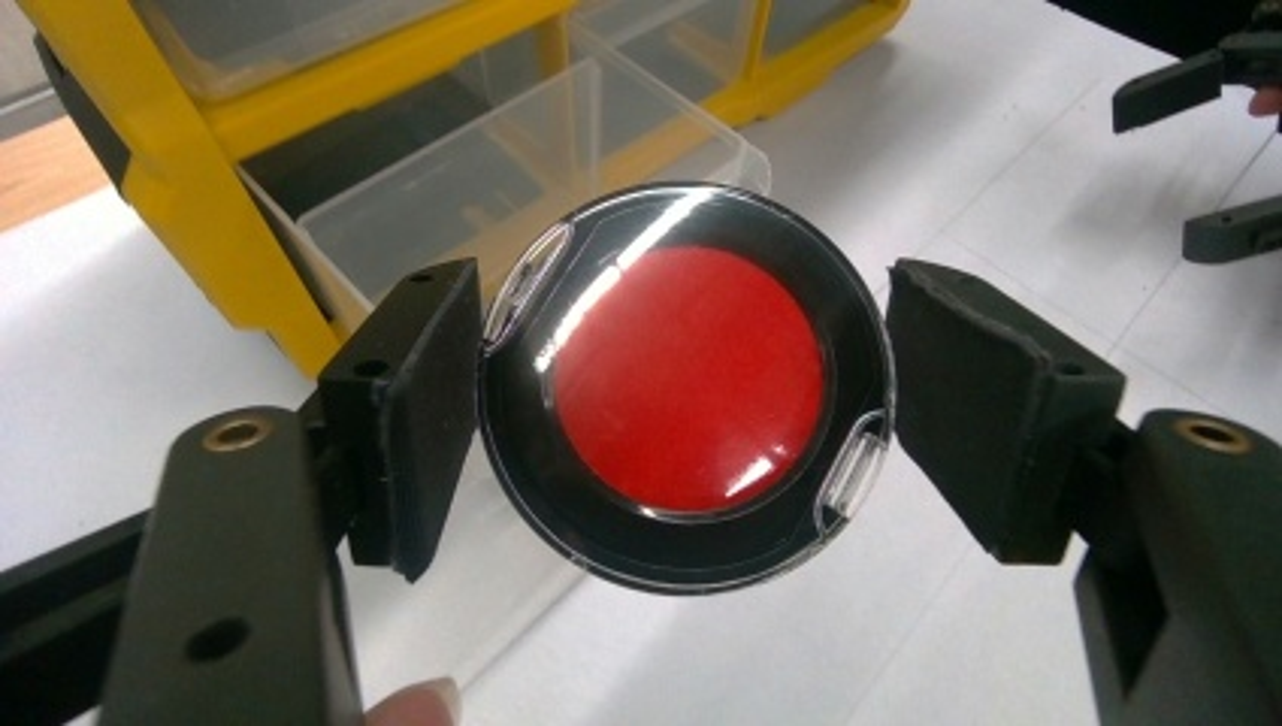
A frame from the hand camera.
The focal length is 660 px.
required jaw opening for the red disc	1.4 in
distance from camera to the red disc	3.5 in
